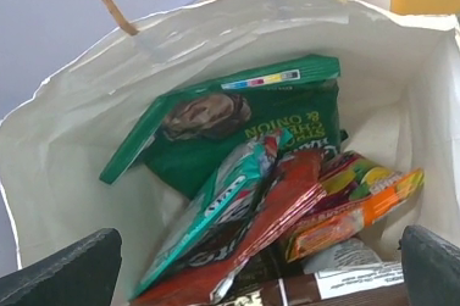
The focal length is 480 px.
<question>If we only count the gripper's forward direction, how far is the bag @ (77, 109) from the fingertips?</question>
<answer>0.134 m ahead.</answer>
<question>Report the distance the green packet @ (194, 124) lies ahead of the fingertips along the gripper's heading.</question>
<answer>Estimated 0.203 m.</answer>
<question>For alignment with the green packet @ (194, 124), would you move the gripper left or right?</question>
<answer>I'm going with left.</answer>
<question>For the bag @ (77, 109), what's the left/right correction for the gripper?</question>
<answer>0.117 m left to line up with the bag @ (77, 109).</answer>
